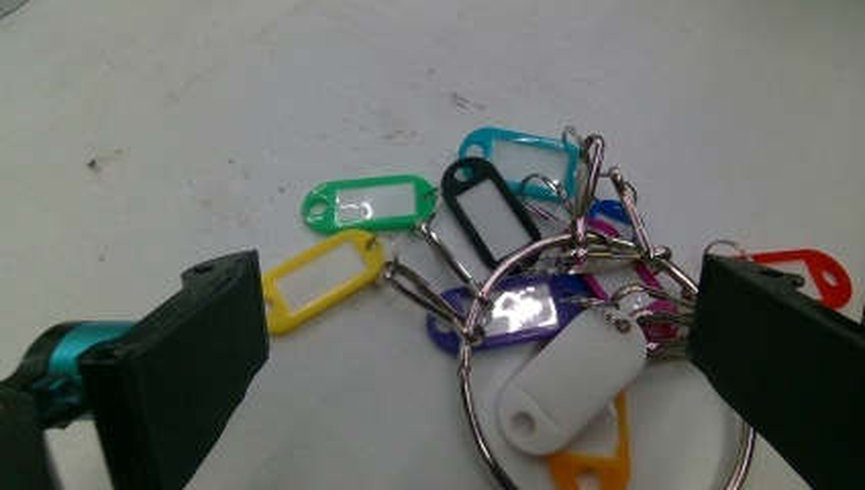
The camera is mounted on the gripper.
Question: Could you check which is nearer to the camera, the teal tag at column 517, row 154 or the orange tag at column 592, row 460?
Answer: the orange tag

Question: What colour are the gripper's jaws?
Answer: Black

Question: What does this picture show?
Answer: A bunch of colourful plastic key tags clipped to a large metal ring lies on a pale surface, with the black jaws of a gripper on either side.

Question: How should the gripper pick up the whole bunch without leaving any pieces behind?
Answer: Grip the large metal ring firmly and lift slowly, so everything clipped to it comes along.

